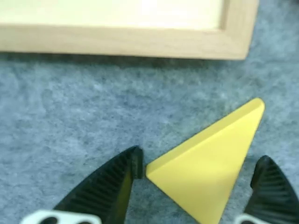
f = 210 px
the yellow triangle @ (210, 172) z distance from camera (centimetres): 11
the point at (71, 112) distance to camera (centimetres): 10
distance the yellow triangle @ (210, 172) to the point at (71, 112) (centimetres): 8
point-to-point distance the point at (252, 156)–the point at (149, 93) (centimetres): 7
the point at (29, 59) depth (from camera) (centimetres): 9
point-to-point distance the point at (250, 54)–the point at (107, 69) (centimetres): 6
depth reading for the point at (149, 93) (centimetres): 10
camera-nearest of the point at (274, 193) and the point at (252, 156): point at (274, 193)
